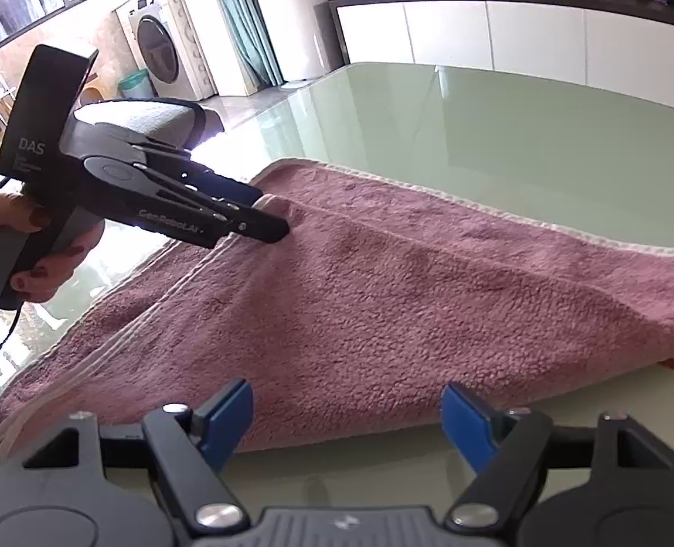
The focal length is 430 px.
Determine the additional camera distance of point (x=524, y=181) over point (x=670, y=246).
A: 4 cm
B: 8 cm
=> B: 8 cm
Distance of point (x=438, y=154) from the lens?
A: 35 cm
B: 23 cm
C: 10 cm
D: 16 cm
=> A: 35 cm
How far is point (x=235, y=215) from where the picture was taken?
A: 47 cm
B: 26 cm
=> B: 26 cm
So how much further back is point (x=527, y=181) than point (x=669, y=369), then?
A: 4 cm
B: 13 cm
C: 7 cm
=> B: 13 cm
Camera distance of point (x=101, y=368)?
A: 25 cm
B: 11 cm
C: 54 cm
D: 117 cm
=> A: 25 cm
